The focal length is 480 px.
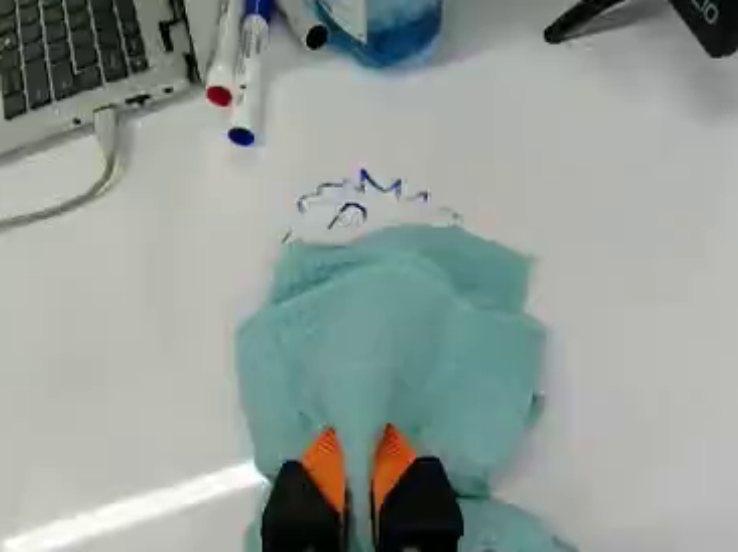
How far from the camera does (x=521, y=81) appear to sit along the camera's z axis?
323 mm

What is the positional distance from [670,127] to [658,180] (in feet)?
0.122

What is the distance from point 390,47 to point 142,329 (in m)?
0.224

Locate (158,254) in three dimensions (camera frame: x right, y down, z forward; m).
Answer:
(-0.124, -0.011, 0.286)

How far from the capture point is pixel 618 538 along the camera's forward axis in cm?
20.1

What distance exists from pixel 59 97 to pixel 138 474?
10.03 inches

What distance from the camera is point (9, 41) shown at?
0.361 meters

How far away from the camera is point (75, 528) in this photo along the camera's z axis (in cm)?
21.7

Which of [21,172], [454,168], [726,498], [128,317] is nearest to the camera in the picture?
[726,498]

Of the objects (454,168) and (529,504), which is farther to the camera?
(454,168)

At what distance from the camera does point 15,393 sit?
9.95 inches

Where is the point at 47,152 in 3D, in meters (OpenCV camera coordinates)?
(-0.213, -0.080, 0.329)

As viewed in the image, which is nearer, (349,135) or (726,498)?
(726,498)

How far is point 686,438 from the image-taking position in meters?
0.219

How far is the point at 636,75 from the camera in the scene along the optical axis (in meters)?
0.318

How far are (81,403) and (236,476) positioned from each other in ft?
0.321

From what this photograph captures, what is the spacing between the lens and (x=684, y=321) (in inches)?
9.65

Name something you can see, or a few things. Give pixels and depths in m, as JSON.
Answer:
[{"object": "laptop", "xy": [63, 1], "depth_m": 0.377}, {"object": "green towel", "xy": [396, 353], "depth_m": 0.185}, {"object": "white tabletop", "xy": [115, 365], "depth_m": 0.256}]
